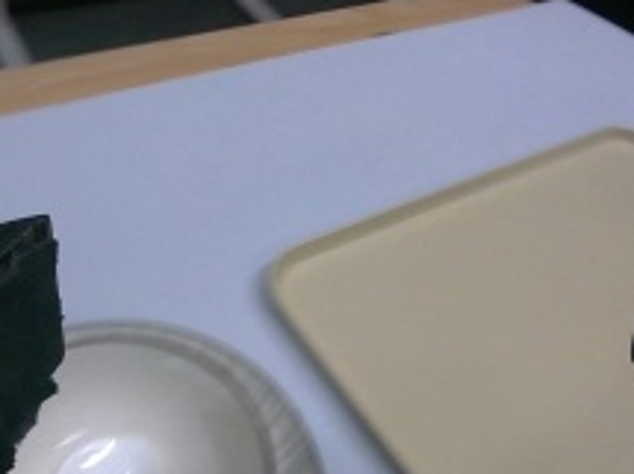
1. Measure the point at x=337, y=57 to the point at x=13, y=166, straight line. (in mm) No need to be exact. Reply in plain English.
Straight-line distance, the point at x=337, y=57 to the point at x=13, y=166: 308 millimetres.
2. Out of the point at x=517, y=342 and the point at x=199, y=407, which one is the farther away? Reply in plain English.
Seen from the camera, of the point at x=517, y=342 and the point at x=199, y=407 the further one is the point at x=517, y=342.
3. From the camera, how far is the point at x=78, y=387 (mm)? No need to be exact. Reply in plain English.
The photo places the point at x=78, y=387 at a depth of 250 millimetres.
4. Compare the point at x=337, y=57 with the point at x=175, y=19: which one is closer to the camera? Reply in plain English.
Between the point at x=337, y=57 and the point at x=175, y=19, the lens is nearest to the point at x=337, y=57.
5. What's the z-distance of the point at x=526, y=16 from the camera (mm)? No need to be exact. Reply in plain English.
The distance between the lens and the point at x=526, y=16 is 729 millimetres.
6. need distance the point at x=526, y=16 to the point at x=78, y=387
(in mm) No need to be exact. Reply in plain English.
A string stretched from the point at x=526, y=16 to the point at x=78, y=387 would measure 660 millimetres.
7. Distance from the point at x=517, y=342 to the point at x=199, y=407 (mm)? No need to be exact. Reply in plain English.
Measured point to point, the point at x=199, y=407 and the point at x=517, y=342 are 205 millimetres apart.
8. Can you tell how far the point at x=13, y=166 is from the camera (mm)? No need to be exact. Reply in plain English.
Along the camera's viewing axis, the point at x=13, y=166 is 421 millimetres out.
